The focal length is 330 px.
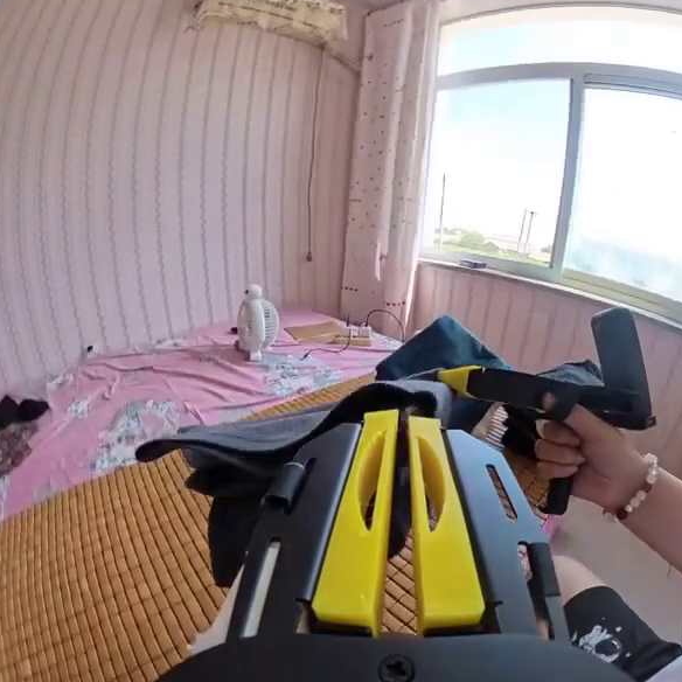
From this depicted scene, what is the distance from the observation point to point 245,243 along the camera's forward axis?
2.233 meters

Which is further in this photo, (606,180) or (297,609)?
(606,180)

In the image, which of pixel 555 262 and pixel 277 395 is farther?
pixel 555 262

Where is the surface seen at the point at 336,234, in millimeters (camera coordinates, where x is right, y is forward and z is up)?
(-54, 2634, 858)

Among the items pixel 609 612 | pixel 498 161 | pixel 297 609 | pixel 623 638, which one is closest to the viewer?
pixel 297 609

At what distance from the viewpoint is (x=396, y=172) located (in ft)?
6.927

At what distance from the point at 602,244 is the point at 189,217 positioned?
8.027 ft

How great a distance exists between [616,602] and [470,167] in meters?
2.485

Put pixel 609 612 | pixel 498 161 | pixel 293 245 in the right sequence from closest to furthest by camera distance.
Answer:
pixel 609 612 < pixel 498 161 < pixel 293 245

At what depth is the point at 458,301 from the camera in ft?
6.612

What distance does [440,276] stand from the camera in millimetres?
2114

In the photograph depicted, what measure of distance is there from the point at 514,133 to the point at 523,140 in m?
0.088

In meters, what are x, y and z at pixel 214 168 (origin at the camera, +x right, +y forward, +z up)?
(-0.835, 1.947, 1.108)

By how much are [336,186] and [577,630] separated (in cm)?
279.6

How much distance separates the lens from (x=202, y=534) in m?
0.602

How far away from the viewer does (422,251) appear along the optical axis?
2.256 metres

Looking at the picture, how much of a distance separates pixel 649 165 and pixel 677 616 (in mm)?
2249

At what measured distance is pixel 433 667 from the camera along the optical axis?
0.034m

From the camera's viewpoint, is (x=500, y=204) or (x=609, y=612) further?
(x=500, y=204)

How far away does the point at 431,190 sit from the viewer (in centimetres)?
220.1

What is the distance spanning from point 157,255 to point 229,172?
2.235 feet

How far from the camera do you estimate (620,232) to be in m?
1.371

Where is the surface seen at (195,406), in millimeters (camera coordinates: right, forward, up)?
(-539, 1149, -217)
